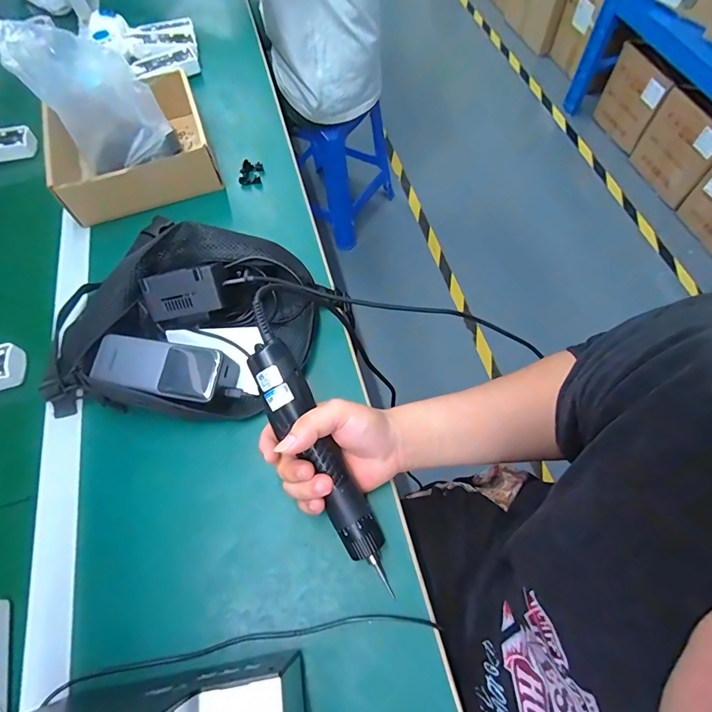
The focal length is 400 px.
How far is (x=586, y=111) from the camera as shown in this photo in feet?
5.649

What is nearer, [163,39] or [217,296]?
[217,296]

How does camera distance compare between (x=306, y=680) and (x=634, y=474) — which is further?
(x=306, y=680)

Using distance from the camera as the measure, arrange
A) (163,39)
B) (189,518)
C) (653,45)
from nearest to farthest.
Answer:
1. (189,518)
2. (163,39)
3. (653,45)

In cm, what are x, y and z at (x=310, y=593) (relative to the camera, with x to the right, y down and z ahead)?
(-4.0, 20.9, 35.4)

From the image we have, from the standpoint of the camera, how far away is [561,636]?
26.1 cm

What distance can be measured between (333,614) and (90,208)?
56.0 centimetres

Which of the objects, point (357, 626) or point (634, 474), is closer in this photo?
point (634, 474)

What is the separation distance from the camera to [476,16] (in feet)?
7.203

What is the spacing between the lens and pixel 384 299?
1.741 metres

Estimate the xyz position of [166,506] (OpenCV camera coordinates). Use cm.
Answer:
(-18.6, 14.8, 39.6)

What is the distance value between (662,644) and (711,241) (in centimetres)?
164.6

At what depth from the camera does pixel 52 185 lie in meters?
0.498

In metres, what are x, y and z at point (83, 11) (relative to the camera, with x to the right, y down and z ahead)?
(-0.547, -0.693, 0.811)

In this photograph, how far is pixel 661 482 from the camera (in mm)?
205

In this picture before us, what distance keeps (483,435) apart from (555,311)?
3.624 feet

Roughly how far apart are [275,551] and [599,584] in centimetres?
26.4

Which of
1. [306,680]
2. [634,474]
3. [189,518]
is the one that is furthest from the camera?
[189,518]

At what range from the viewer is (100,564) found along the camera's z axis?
36.5 cm

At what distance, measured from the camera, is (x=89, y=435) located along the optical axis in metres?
0.419

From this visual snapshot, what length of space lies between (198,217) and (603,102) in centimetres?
183.0

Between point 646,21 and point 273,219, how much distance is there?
1.645m

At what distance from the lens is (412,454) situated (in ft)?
1.221
